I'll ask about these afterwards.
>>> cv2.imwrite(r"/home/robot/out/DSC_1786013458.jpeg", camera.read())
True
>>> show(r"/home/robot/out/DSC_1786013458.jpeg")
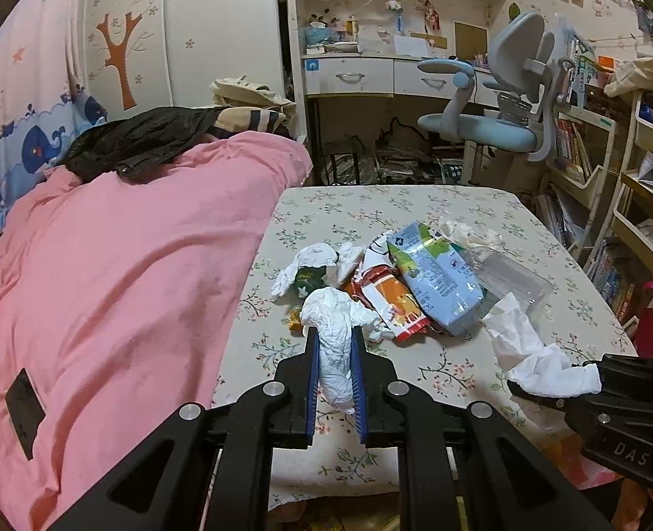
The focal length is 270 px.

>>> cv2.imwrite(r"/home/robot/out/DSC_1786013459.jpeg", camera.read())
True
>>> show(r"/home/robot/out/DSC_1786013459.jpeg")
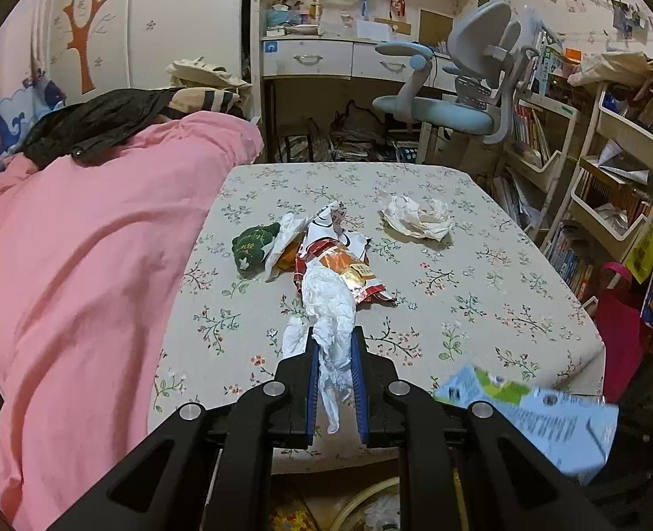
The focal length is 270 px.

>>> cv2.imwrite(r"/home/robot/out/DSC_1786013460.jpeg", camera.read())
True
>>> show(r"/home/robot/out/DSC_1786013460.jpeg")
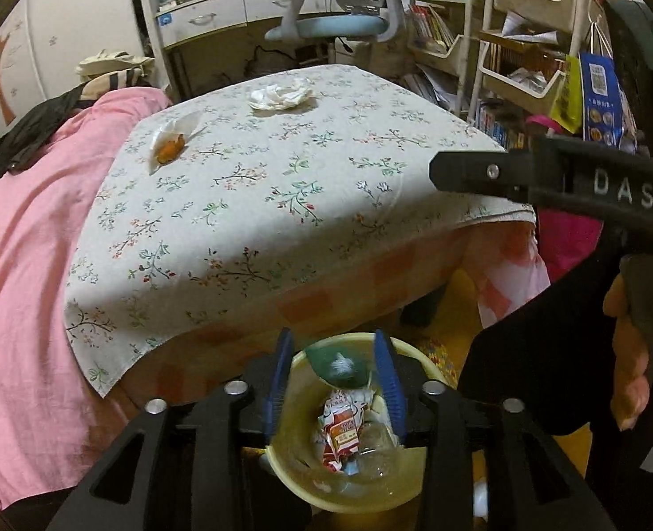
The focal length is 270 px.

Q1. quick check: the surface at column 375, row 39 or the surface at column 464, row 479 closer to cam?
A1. the surface at column 464, row 479

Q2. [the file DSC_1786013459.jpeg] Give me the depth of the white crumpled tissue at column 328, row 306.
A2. about 0.122 m

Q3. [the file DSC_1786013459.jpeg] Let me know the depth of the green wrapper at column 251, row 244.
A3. about 0.282 m

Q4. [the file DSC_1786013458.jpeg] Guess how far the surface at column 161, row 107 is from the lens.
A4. about 0.797 m

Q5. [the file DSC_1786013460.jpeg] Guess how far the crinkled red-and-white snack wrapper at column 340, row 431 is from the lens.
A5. about 0.368 m

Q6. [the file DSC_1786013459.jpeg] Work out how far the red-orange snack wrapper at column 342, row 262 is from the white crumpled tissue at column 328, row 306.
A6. about 0.155 m

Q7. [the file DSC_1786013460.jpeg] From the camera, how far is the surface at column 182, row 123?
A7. about 0.301 m

